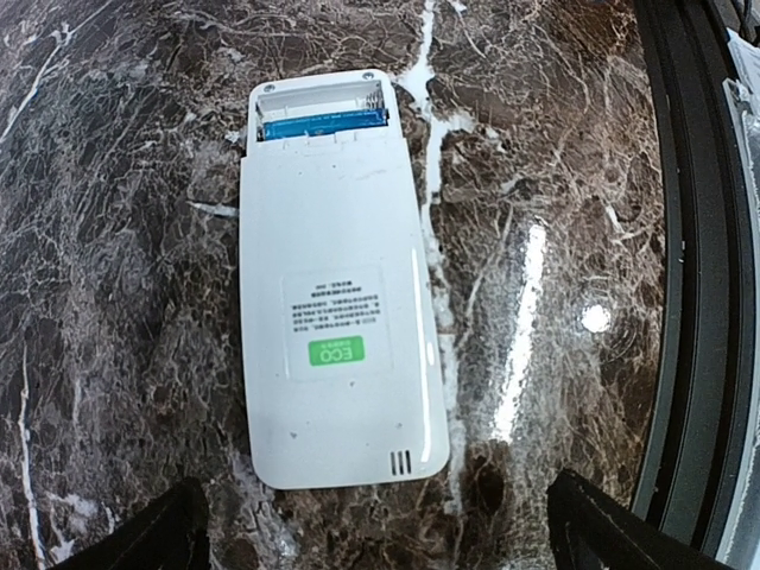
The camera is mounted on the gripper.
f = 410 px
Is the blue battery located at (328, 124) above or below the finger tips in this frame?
Above.
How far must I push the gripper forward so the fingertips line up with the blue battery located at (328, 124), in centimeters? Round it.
Approx. 8 centimeters.
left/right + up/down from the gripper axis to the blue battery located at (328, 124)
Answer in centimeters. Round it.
Left 2 centimeters, up 8 centimeters.
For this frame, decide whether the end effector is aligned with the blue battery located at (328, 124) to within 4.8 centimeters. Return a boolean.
false
